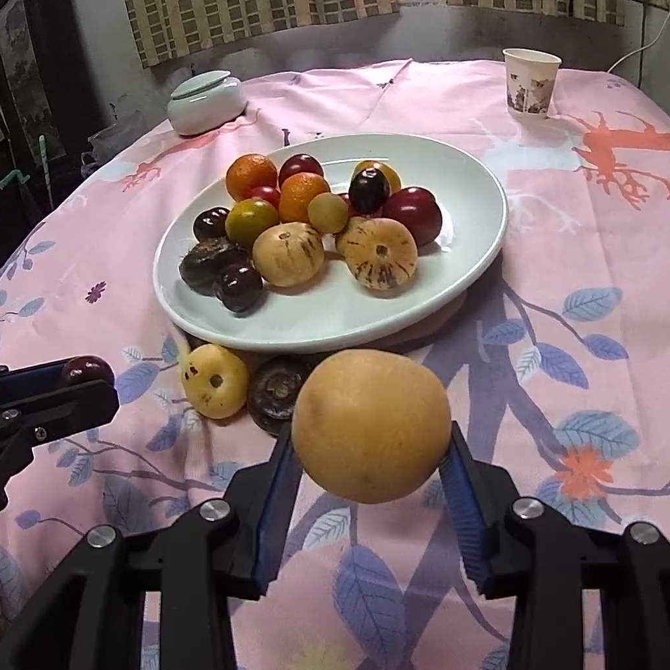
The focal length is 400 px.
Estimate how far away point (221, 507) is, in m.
0.076
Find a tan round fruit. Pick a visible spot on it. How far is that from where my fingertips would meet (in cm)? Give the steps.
Where the fingertips would meet: at (376, 443), depth ≈ 12.9 cm
Tan round fruit: at (371, 423), depth ≈ 9.1 cm
Forward = object depth - fingertip depth = 9.1 - 12.9 = -3.8 cm
Right of the fingertips ≈ -0.1 cm
Down from the fingertips ≈ -1.6 cm
Straight-line distance = sqrt(forward^2 + right^2 + down^2) = sqrt((-3.8)^2 + (-0.1)^2 + (-1.6)^2) = 4.1 cm
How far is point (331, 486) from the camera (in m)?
0.100
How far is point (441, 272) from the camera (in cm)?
24.8
